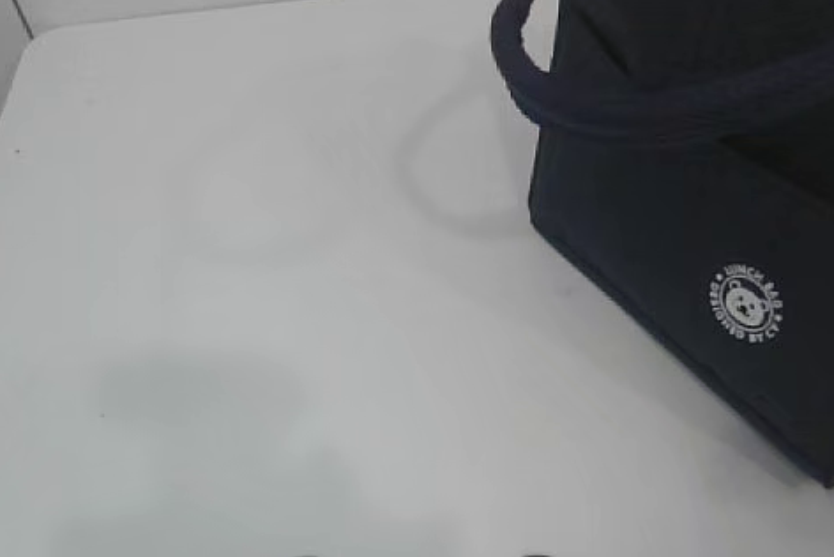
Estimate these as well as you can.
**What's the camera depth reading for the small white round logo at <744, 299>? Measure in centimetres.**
35.3 cm, roughly.

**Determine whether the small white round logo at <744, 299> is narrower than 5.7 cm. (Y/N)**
Y

